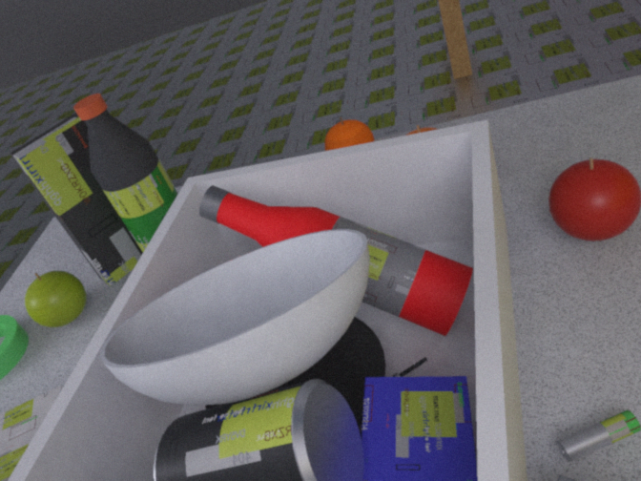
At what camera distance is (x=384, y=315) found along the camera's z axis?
0.54 m

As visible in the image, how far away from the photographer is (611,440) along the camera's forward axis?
38.8cm

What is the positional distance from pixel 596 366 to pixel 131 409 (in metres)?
0.35

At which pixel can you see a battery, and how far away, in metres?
(598,435), 0.388 metres

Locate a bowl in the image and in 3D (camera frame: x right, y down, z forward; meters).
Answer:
[237, 310], at (-0.065, 0.055, 0.470)

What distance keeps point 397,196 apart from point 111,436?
12.69 inches

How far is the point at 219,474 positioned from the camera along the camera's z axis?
33.2 centimetres

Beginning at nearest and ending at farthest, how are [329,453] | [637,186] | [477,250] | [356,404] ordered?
[329,453], [477,250], [356,404], [637,186]

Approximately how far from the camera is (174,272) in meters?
0.55

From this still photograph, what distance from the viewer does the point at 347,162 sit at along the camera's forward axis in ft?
1.82

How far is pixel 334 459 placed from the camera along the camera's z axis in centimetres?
33.4

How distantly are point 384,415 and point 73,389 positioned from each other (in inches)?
8.56

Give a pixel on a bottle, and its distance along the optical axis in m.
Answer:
[393,264], 0.471 m

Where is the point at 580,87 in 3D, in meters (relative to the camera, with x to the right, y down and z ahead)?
(0.960, -0.566, 2.253)

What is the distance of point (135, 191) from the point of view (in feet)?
2.04

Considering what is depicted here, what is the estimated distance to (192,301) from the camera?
0.47m

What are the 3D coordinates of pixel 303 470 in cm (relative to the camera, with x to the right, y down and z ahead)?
(-0.9, 11.9, 31.0)

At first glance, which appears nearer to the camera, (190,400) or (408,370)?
(190,400)

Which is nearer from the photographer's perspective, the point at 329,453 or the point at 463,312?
the point at 329,453

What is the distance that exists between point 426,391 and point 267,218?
0.19 meters
